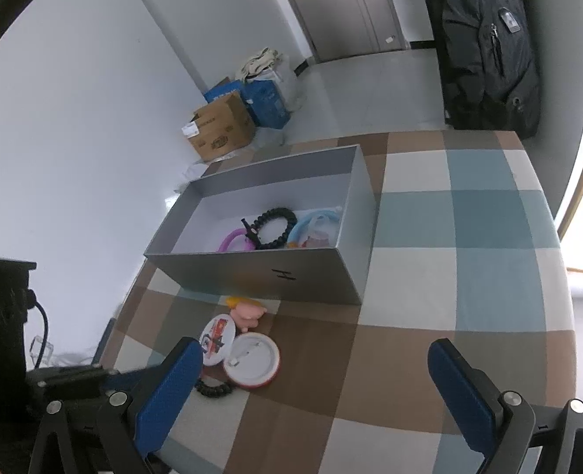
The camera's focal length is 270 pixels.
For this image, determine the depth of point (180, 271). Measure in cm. Looks like 21.9cm.
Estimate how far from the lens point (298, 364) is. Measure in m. Around 0.166m.
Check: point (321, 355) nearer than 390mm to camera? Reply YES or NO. YES
